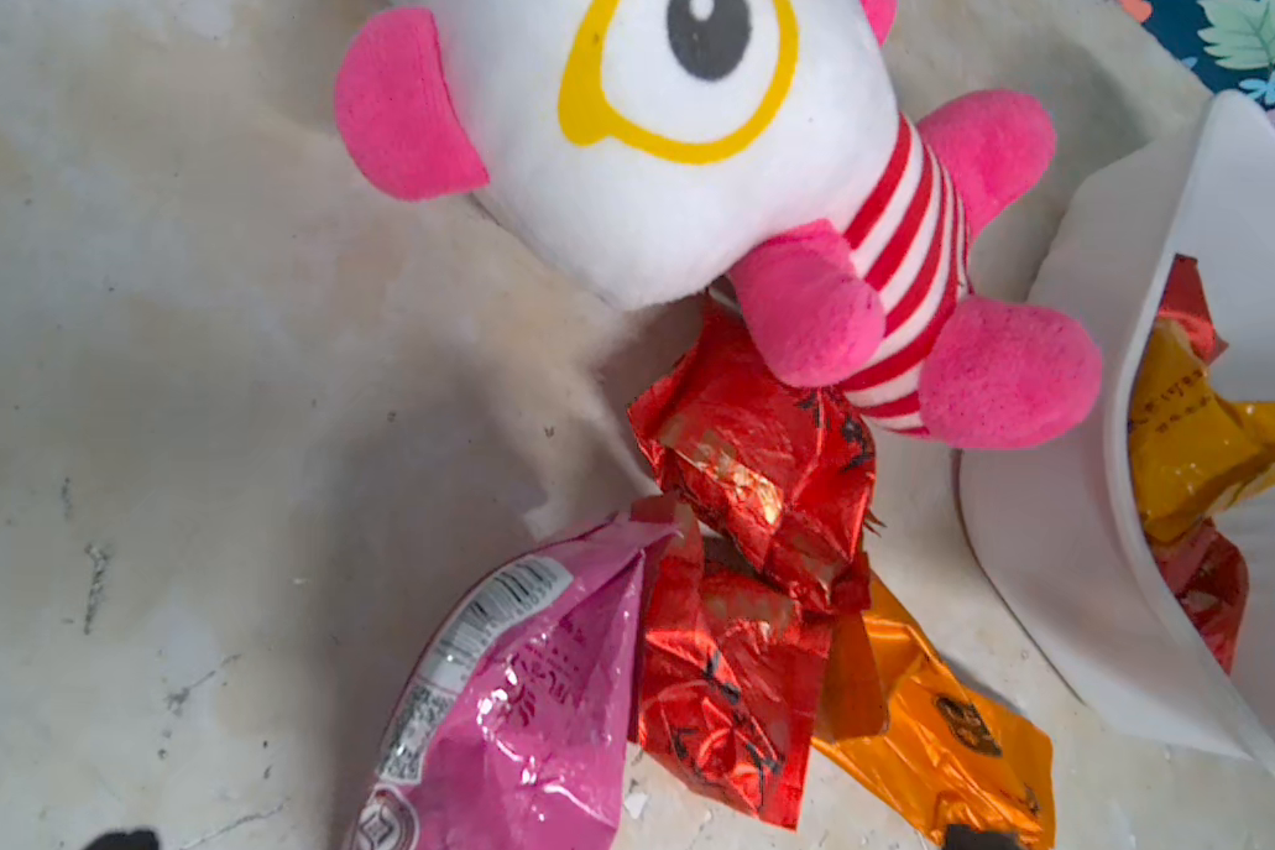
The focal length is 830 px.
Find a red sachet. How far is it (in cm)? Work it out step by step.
Position in the image: (766, 452)
Edge pixels: (661, 381), (863, 530)
Size in the image = sqrt((863 - 661)**2 + (530 - 381)**2) = 251 px
Physical size ~ 6.8 cm
Depth = focal length * physical size / size in the image = 830 * 6.8 / 251 = 22.5 cm
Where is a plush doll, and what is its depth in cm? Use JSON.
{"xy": [625, 71], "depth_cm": 16.5}
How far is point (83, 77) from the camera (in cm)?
18.4
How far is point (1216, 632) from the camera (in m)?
0.29
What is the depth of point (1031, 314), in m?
0.22
